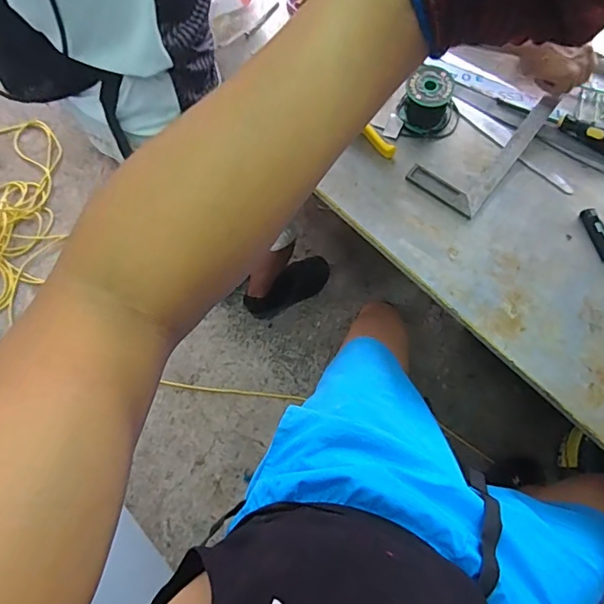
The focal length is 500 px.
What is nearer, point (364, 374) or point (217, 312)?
point (364, 374)

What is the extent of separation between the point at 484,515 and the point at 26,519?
0.462 m

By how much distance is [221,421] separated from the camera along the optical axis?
55.40 inches

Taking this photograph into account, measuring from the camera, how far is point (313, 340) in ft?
4.741

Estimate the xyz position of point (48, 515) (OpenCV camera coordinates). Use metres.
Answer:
(-0.090, 0.077, 0.189)

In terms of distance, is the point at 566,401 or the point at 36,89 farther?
the point at 36,89

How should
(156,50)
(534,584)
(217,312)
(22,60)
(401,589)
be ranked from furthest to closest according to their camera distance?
(217,312) > (22,60) > (156,50) > (534,584) > (401,589)

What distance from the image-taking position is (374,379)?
0.655 m

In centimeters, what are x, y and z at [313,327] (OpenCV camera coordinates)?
(3.8, 7.5, 145.2)

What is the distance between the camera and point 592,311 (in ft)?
2.074

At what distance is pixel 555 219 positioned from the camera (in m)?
0.682

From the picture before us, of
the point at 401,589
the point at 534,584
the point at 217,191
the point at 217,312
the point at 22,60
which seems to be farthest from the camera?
the point at 217,312

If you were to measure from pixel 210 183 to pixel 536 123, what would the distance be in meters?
0.638

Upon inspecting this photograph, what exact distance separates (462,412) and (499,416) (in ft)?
0.316

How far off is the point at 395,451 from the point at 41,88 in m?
0.638

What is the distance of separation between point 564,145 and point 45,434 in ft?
2.487

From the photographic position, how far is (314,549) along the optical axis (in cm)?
38.1

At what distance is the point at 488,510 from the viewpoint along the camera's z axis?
515 mm

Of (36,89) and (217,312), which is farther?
(217,312)

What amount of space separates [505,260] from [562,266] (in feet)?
0.258

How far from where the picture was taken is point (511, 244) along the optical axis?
67.6 cm

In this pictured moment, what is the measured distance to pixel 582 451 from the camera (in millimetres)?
1068

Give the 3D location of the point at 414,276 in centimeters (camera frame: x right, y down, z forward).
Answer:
(15.6, -3.6, 67.6)
